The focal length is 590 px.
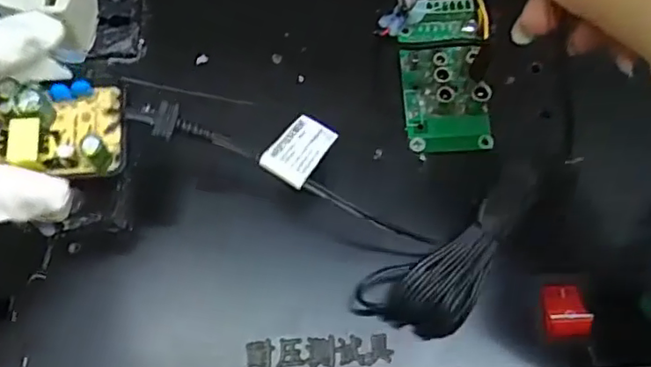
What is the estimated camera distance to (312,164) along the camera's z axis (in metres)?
0.234

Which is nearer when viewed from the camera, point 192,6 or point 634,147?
point 634,147

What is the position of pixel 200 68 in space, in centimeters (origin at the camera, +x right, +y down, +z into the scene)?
(-6.1, -5.6, 29.1)

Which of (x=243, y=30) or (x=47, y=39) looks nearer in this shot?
(x=47, y=39)

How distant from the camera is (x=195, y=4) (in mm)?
314

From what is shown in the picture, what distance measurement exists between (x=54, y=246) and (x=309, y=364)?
0.399 ft

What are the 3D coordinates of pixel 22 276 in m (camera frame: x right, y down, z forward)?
(-0.130, 0.040, 0.252)

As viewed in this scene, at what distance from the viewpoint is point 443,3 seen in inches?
11.61

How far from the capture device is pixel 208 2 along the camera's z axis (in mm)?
316

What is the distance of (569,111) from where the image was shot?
0.293 meters

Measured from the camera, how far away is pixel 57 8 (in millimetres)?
261

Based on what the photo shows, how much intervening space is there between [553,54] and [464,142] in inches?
2.79

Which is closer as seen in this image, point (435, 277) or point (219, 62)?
point (435, 277)

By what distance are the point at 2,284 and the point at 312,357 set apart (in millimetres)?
135

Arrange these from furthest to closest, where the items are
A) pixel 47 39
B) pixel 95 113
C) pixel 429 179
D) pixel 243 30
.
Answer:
pixel 243 30 → pixel 429 179 → pixel 95 113 → pixel 47 39

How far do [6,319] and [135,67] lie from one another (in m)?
0.129

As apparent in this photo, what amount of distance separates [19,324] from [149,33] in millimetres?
151

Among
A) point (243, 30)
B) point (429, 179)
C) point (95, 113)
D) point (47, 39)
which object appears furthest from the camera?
point (243, 30)

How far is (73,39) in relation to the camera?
280 mm

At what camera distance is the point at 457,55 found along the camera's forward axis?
0.296m

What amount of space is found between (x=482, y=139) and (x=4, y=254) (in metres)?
0.221

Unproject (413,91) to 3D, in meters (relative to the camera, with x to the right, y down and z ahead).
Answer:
(0.043, -0.045, 0.290)

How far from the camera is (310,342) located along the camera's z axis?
24.8cm
